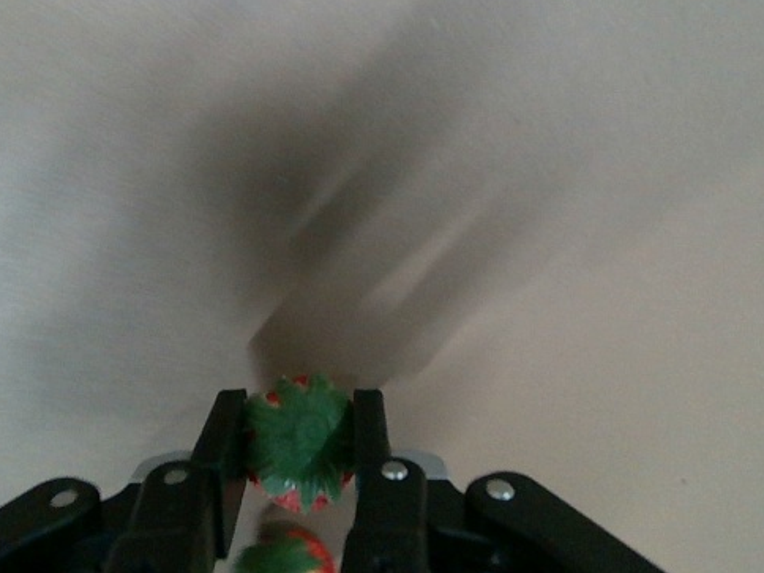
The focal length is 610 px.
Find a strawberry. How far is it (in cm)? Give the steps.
Position in the image: (299, 425)
Edges: (297, 378), (301, 511)
Apparent span = sqrt((301 - 297)^2 + (511 - 378)^2) = 133 px
True span: about 3.0 cm
Depth = focal length * true span / apparent span = 610 * 3.0 / 133 = 13.8 cm
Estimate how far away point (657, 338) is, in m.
0.179
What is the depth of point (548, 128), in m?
0.151
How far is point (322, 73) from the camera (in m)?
0.139
